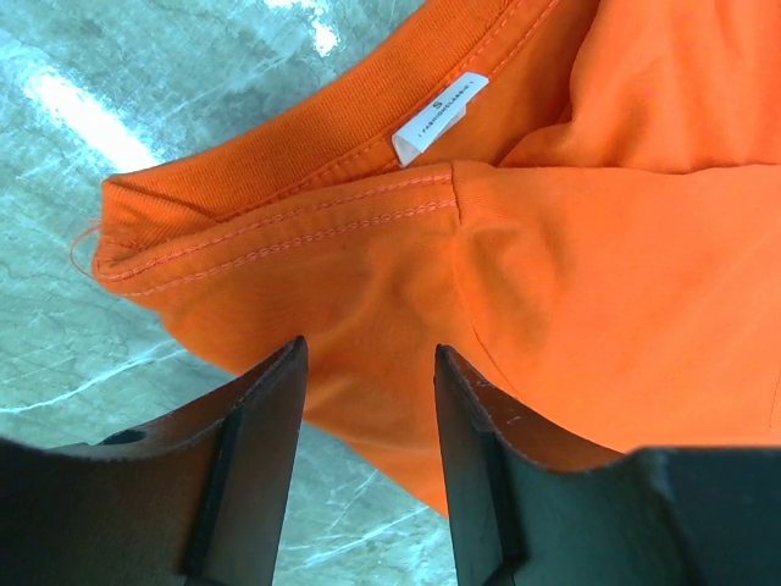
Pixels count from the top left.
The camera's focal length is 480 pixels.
Q: To get the orange cloth located at [583, 237] more centred, should the arm rotate the camera a bit left?
A: No.
Q: Nudging the orange cloth located at [583, 237] so it sits further from the image's vertical centre line means moving it which way, right or left?
A: Right.
